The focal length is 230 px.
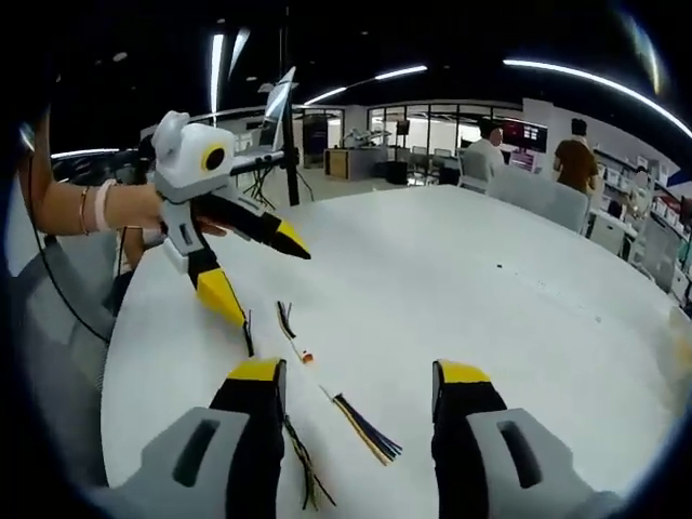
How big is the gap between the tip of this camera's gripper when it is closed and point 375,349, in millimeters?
78

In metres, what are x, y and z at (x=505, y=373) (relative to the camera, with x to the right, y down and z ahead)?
(0.143, 0.105, 0.162)

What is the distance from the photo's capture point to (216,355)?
0.599ft

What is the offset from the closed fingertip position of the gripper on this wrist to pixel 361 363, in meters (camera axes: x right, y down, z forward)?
(-0.005, 0.034, 0.059)

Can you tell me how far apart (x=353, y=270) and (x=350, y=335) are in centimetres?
12.0

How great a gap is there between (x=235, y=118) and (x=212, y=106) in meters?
0.791

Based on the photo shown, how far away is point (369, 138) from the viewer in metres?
4.934

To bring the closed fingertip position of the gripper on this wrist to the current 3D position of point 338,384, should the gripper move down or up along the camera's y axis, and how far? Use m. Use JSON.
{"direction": "down", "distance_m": 0.045}

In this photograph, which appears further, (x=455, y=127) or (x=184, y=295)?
(x=455, y=127)

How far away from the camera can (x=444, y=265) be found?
0.331 metres

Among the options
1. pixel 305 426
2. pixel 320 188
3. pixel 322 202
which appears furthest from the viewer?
pixel 320 188

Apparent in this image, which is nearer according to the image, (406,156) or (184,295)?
(184,295)

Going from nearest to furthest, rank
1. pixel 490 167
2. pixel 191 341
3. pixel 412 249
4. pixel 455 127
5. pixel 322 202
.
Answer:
pixel 191 341 → pixel 412 249 → pixel 322 202 → pixel 490 167 → pixel 455 127

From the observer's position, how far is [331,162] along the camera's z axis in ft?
16.399

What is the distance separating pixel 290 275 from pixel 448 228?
13.64 inches

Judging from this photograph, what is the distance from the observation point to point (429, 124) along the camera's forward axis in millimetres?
4808

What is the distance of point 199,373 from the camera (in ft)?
0.525

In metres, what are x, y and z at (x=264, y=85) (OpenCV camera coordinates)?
(-2.002, -3.931, 3.632)

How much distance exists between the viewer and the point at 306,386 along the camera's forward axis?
16.5 centimetres

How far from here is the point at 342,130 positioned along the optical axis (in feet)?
18.331

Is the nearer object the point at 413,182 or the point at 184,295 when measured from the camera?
the point at 184,295

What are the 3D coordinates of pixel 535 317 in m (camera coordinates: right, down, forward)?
(0.234, 0.071, 0.219)

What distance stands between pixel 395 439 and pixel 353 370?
0.238 feet

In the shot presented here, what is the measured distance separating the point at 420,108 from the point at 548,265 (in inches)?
251.34

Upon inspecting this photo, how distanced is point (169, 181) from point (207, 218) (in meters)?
0.071

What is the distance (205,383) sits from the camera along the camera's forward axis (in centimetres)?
15.2

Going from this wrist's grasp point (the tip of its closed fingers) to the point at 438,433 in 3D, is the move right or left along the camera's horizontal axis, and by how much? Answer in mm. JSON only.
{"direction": "right", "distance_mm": 23}
